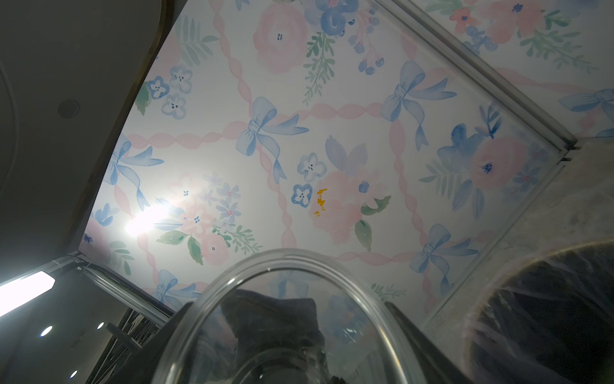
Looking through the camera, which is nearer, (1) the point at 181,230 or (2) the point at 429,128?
(2) the point at 429,128

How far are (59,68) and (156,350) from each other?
192.7 centimetres

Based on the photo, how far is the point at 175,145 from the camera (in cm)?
55.1

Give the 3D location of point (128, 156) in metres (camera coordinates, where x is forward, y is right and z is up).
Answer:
(0.559, -0.429, 0.088)

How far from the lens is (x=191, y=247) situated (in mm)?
609

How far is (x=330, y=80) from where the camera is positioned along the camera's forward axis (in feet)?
1.776

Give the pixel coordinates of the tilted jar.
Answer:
(292,262)

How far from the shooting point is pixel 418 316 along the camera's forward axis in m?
0.632

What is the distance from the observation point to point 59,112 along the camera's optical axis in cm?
136.5

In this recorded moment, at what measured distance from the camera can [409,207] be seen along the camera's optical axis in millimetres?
588

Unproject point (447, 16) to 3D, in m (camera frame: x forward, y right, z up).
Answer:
(0.466, 0.336, 0.356)

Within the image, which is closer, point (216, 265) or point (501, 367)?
point (501, 367)

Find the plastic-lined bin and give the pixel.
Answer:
(553, 310)

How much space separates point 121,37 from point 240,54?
158.6 centimetres

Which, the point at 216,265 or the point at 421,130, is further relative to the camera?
the point at 216,265

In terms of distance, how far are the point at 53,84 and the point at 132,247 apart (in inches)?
54.04

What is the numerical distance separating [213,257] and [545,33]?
0.839 m

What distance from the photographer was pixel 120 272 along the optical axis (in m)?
0.649

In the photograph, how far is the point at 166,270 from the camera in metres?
0.632
